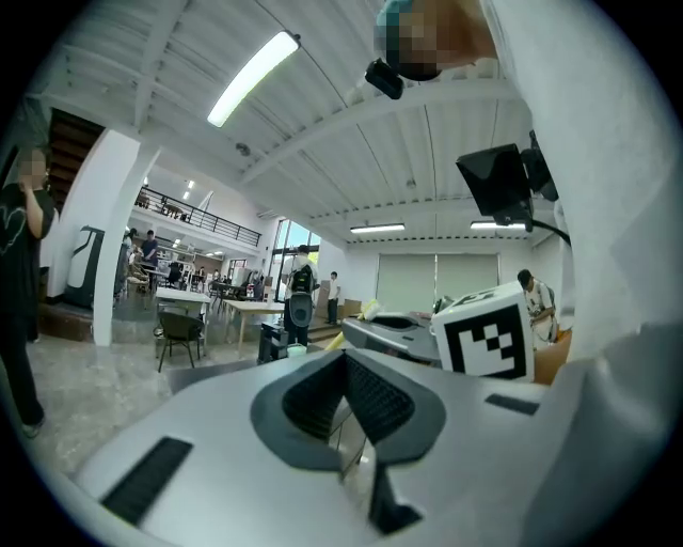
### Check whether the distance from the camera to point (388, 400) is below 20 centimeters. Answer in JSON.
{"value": true}

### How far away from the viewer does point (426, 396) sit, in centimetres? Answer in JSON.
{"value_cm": 6}

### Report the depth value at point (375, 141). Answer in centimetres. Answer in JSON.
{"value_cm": 134}

